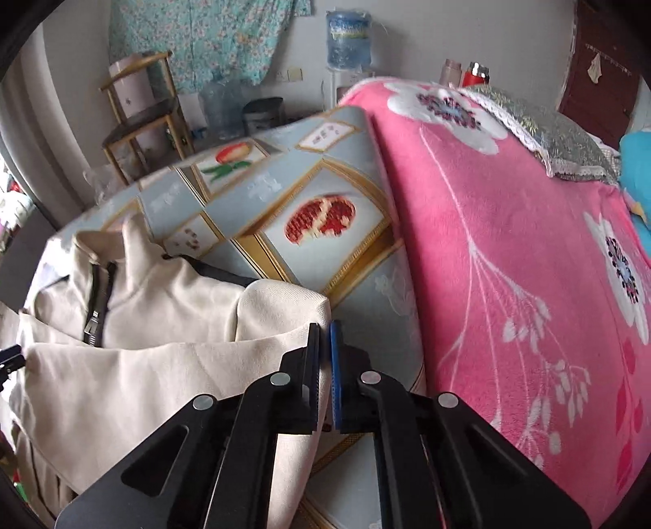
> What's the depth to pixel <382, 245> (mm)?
178
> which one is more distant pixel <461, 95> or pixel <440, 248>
pixel <461, 95>
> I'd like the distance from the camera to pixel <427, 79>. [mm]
1225
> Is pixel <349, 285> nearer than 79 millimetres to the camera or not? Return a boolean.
false
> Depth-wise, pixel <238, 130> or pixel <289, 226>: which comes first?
pixel <289, 226>
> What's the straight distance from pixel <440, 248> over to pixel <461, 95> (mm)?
427
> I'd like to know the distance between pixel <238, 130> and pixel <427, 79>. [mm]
1312
